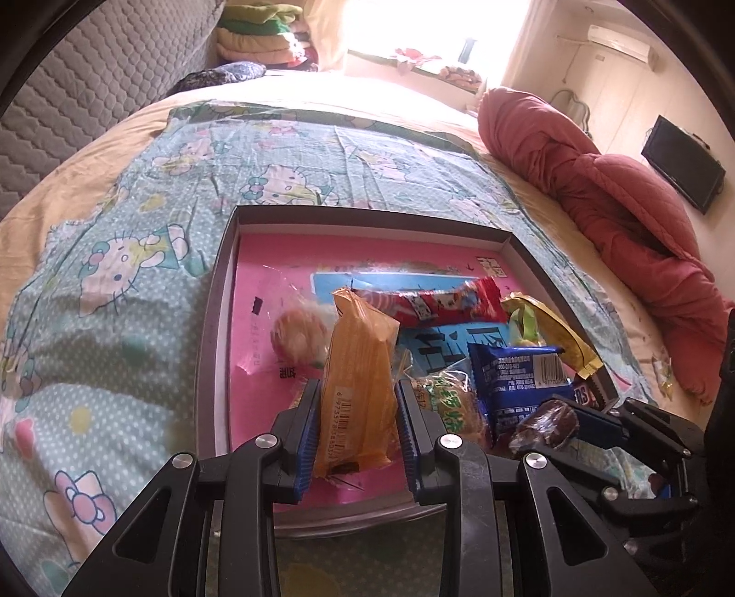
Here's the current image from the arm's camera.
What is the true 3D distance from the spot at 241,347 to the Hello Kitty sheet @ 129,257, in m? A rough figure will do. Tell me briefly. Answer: About 0.14 meters.
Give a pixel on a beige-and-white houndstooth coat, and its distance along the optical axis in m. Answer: I don't see the beige-and-white houndstooth coat anywhere in the frame.
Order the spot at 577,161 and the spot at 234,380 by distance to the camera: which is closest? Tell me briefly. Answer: The nearer one is the spot at 234,380.
